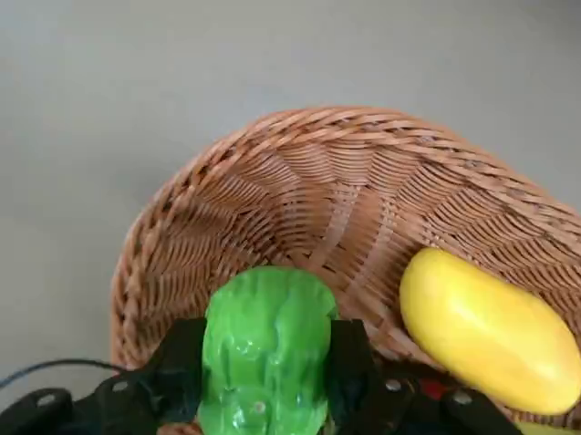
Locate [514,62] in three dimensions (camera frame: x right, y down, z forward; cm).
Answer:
(14.8, -10.2, 23.1)

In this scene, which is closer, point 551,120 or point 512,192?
point 512,192

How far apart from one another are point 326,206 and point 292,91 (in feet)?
0.260

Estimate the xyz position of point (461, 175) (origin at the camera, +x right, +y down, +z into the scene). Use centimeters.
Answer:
(8.5, -2.1, 17.4)

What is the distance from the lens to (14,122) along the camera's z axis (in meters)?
0.237

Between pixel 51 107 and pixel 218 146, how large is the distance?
5.76 inches

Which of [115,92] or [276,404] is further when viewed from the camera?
[115,92]

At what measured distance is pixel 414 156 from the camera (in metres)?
0.178

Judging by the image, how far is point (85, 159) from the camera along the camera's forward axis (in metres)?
0.240

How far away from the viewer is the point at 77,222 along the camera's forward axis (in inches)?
9.61

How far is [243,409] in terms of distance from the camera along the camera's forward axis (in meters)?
0.109

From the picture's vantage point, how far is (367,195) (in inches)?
8.95

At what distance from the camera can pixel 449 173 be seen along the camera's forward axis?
17.7 cm

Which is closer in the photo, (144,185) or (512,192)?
(512,192)

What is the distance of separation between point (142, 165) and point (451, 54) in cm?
21.8

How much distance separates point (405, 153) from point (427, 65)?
0.093 meters

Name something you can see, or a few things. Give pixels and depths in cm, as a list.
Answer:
- green apple [265,350]: 11.0 cm
- orange-yellow fruit [486,333]: 18.3 cm

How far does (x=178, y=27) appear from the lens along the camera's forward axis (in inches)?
9.06
